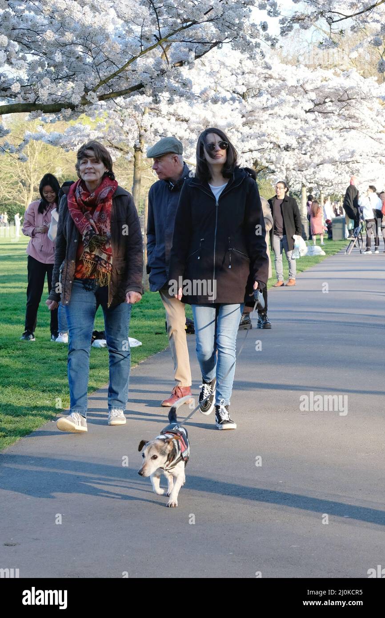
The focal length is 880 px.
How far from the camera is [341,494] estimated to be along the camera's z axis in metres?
4.82

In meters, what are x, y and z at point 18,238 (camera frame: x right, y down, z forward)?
(-12.72, -5.13, 64.50)

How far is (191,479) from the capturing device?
516 centimetres

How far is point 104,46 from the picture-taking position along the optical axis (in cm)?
1185

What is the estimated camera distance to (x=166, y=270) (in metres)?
7.21

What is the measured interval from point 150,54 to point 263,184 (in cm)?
4187

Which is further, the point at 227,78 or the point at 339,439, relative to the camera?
the point at 227,78

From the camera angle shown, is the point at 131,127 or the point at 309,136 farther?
the point at 309,136

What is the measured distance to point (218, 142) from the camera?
6.16 metres

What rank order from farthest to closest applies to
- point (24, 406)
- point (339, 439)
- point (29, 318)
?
point (29, 318) → point (24, 406) → point (339, 439)

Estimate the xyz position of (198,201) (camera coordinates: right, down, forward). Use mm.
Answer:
(40, -773, 6336)

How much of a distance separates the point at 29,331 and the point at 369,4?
22.1 feet

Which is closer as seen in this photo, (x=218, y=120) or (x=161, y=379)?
(x=161, y=379)

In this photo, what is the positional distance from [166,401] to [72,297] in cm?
132

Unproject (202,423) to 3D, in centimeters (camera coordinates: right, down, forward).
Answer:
(8, 86, 661)

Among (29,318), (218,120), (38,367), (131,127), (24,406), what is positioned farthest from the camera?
(218,120)

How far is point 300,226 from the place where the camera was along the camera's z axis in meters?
17.2

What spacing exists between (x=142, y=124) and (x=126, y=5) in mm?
9072

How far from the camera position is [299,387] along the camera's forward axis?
7828mm

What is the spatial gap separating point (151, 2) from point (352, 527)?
876 cm

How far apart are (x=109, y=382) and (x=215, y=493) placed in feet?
6.72

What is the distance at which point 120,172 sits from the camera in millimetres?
46094
